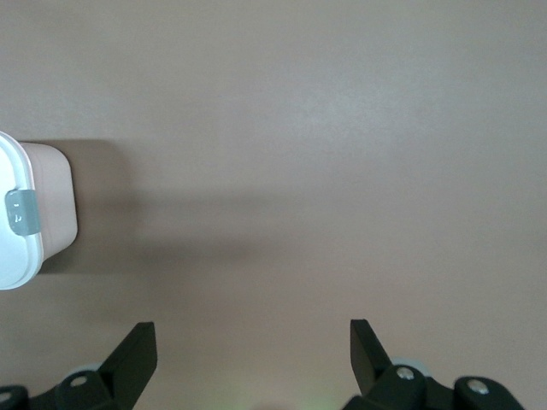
1. Does point x=42, y=156 sit beyond the 700 mm mark from the camera? Reply YES or NO.
NO
2. Any idea how far point x=101, y=101 is from point x=84, y=18?
around 139 mm
3. What is the depth value of point x=317, y=151?
around 584 mm
4. Straight-line distance, point x=229, y=14 to point x=271, y=87?
around 139 mm
5. Please estimate how far point x=42, y=156 lies from point x=317, y=151.
around 450 mm
6. Need depth of point x=84, y=18 from the camera.
around 563 mm
7. Depth estimate for point x=271, y=87, please.
around 569 mm
8. please estimate depth for point x=229, y=14
around 551 mm
